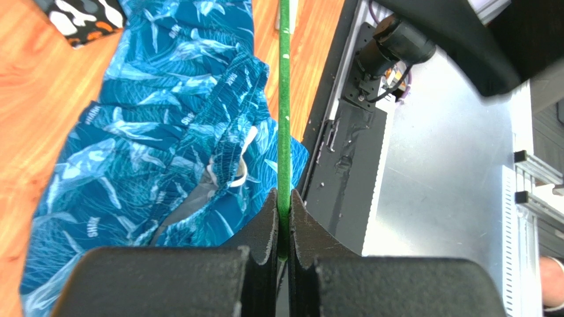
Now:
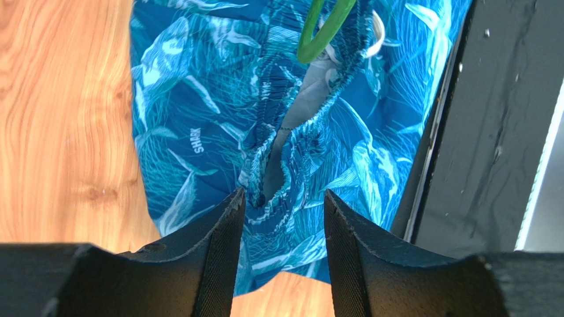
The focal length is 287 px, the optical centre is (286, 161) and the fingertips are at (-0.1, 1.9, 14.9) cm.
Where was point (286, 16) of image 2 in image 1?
[187, 151]
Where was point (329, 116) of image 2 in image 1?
[205, 222]
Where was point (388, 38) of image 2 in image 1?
[252, 177]
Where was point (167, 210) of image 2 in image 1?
[41, 286]
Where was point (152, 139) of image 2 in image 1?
[51, 221]
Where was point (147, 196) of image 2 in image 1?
[25, 271]
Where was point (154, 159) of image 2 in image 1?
[47, 238]
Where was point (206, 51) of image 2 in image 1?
[123, 162]
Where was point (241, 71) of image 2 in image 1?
[146, 181]
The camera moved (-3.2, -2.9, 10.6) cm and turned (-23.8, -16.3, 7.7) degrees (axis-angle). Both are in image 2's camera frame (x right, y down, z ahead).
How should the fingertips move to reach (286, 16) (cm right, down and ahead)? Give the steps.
In image 1: (187, 151)
Lens distortion: small
Corrected for the turn = (187, 151) rotated by (23.8, 16.3, -7.7) degrees = (259, 35)
Shift in x = 259 - 286 = -27 px
Pixels from centre = 259 - 286 = -27 px
Depth = (focal length * move right - pixels from centre * move ahead) / shift = (287 * (-3.2) - (-27) * 10.6) / (-27) = (-918.4 - (-286.2)) / (-27) = -632.2 / (-27) = 23.4 cm
Right of the camera = (x - centre x) * depth / focal length = (286 - 286) * 23.4 / 287 = 0.0 cm
Down from the camera = (y - centre y) * depth / focal length = (16 - 161) * 23.4 / 287 = -11.8 cm
Offset = (right, down, depth) - fingertips = (0.0, -11.8, 23.4) - (-0.1, 1.9, 14.9) = (0.1, -13.7, 8.5) cm
Between the fingers? no
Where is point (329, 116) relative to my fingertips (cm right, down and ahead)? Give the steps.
In image 1: (205, 222)
Lens distortion: small
Corrected for the turn = (205, 222) rotated by (23.8, 16.3, -7.7) degrees = (290, 105)
Shift in x = 290 - 329 = -39 px
Pixels from centre = 290 - 286 = 4 px
Depth = (focal length * move right - pixels from centre * move ahead) / shift = (287 * (-3.2) - 4 * 10.6) / (-39) = (-918.4 - 42.4) / (-39) = -960.8 / (-39) = 24.6 cm
Right of the camera = (x - centre x) * depth / focal length = (329 - 286) * 24.6 / 287 = 3.7 cm
Down from the camera = (y - centre y) * depth / focal length = (116 - 161) * 24.6 / 287 = -3.9 cm
Offset = (right, down, depth) - fingertips = (3.7, -3.9, 24.6) - (-0.1, 1.9, 14.9) = (3.8, -5.8, 9.7) cm
Between the fingers? no
